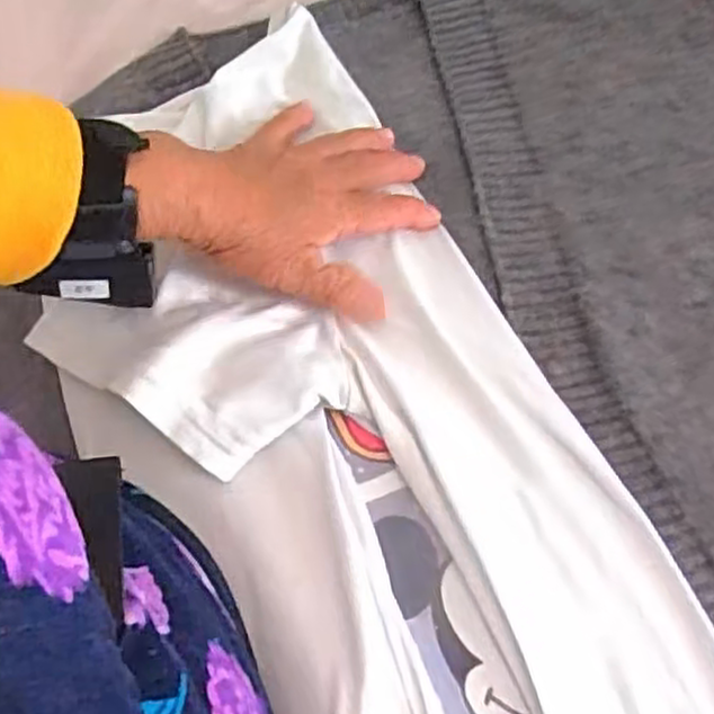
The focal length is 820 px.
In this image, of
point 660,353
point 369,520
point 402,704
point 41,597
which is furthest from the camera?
point 660,353

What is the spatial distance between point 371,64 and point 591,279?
192mm

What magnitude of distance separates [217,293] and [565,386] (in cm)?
18.3

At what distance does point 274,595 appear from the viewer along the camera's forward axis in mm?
372

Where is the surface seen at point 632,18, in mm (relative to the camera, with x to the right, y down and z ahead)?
(174, -215, 522)

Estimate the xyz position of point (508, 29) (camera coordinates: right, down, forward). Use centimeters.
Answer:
(9.5, -20.7, 51.3)

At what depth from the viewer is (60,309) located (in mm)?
426

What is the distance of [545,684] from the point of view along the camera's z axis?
36.9cm

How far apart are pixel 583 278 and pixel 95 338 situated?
0.854 feet

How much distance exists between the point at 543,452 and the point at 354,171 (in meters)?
0.17

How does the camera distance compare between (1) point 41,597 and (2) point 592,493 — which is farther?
(2) point 592,493

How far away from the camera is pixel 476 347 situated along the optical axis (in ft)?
1.39

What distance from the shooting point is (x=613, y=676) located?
0.37 metres

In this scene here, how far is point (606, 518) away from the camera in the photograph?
39.5 cm

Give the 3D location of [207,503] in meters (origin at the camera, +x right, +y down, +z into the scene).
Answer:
(-0.071, 0.068, 0.388)

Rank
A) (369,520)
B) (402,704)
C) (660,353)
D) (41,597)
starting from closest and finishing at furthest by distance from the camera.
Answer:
(41,597)
(402,704)
(369,520)
(660,353)

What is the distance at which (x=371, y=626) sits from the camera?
363mm

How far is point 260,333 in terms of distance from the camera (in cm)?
41.1

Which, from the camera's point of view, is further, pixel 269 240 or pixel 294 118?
pixel 294 118

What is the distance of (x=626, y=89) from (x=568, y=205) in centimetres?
9.7

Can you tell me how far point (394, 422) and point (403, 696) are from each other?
117 millimetres

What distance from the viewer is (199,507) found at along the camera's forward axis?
388mm

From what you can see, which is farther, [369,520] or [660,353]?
[660,353]
